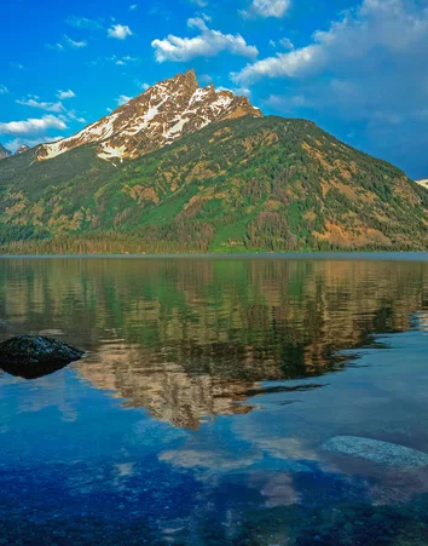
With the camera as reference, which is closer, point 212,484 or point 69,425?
point 212,484

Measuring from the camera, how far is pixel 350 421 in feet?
70.4

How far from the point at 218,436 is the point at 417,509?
7637mm

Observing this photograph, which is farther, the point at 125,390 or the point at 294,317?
the point at 294,317

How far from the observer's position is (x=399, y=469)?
53.7ft

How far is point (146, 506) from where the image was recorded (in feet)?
45.0

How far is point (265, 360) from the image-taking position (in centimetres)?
3407

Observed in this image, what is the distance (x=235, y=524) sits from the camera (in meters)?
12.8

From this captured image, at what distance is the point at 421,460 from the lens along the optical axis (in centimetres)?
1710

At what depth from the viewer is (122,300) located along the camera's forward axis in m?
72.9

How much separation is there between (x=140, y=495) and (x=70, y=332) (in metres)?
33.2

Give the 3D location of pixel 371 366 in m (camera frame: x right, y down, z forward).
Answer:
(9.43, 5.62, 32.65)

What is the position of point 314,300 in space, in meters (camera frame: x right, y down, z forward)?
(13.24, 3.75, 71.58)

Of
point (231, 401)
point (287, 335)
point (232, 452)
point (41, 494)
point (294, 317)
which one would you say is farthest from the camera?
point (294, 317)

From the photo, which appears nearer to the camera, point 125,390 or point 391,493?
point 391,493

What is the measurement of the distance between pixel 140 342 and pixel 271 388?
1569 centimetres

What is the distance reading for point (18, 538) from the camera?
12.0 meters

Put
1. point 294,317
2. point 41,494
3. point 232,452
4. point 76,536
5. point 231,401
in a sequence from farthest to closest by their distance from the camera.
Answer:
point 294,317 > point 231,401 > point 232,452 > point 41,494 > point 76,536

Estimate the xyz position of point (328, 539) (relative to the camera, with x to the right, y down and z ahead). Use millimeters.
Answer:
(2595, 6063, 12222)

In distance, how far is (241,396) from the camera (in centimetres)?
2539

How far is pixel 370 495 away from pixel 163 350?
23766mm

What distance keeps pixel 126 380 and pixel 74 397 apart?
367 centimetres

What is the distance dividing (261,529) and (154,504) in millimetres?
2959
